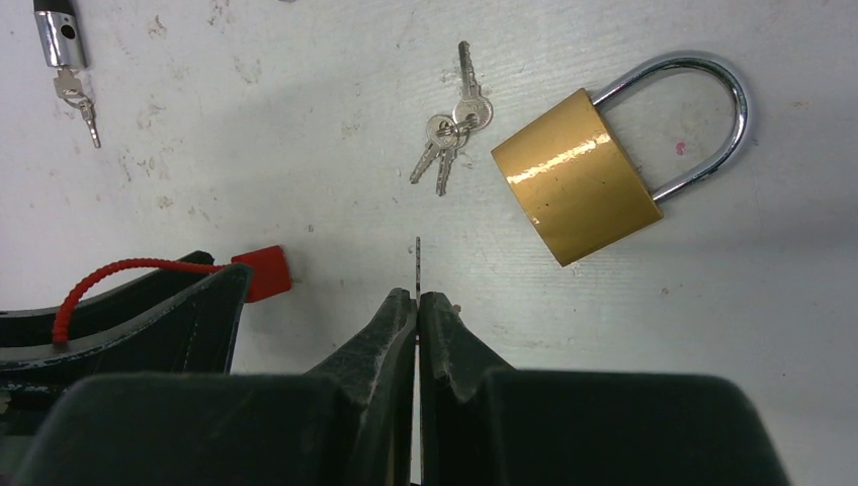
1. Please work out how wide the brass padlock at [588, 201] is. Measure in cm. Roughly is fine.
6 centimeters
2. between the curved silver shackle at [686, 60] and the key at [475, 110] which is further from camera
The key
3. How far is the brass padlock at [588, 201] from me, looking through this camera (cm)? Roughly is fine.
20 centimeters
